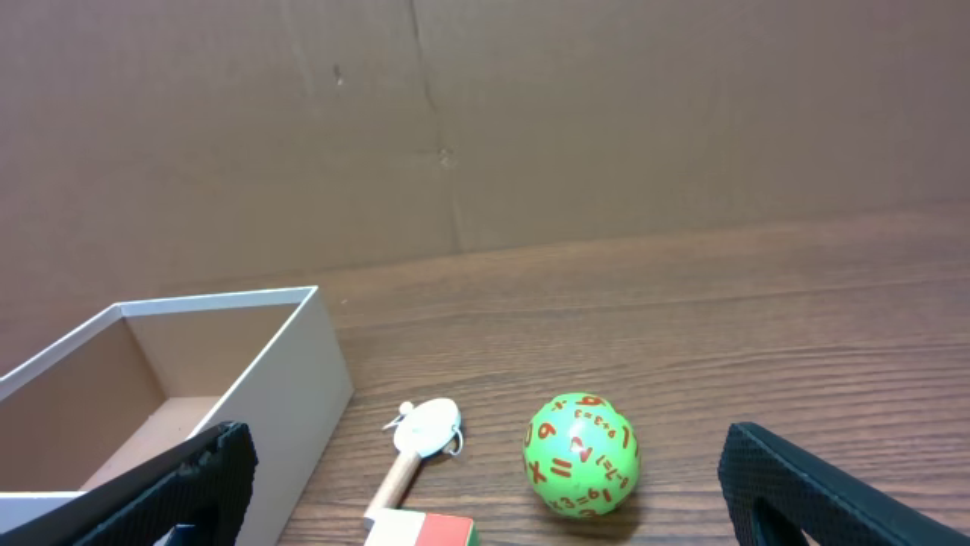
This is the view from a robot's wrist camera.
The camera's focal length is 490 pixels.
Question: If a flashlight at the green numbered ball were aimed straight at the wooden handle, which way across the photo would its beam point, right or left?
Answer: Left

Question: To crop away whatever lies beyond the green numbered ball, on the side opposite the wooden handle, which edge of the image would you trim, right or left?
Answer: Right

